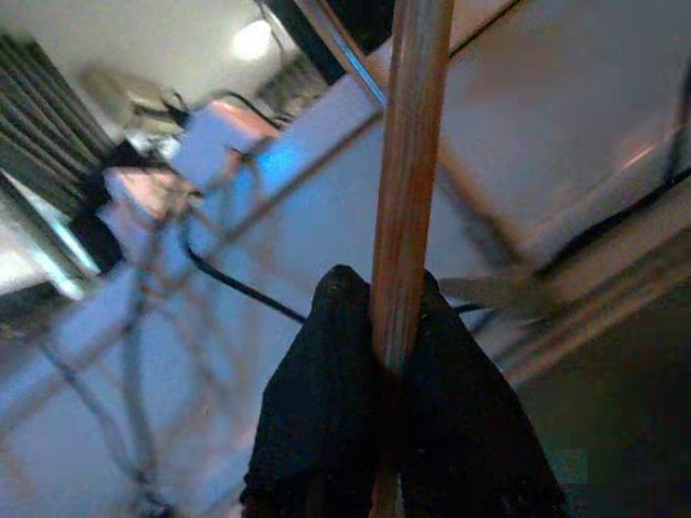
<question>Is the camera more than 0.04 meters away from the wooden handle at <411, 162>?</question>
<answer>yes</answer>
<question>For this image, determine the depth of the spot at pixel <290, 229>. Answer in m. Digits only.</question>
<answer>0.371</answer>
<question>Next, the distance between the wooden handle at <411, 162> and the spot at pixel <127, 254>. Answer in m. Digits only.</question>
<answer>0.374</answer>
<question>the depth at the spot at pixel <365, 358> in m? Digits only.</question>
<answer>0.068</answer>
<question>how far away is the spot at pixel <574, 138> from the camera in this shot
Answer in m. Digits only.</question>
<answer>0.348</answer>
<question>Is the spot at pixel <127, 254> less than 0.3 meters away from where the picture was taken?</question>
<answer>no</answer>
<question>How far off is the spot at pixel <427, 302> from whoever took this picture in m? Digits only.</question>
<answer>0.079</answer>
